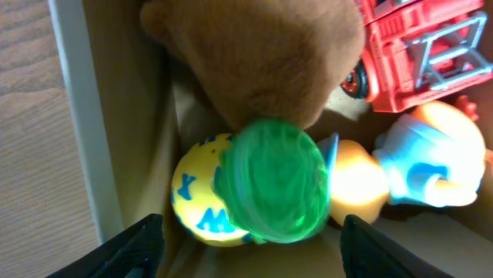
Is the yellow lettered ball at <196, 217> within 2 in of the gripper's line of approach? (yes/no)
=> yes
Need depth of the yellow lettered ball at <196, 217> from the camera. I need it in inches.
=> 5.0 in
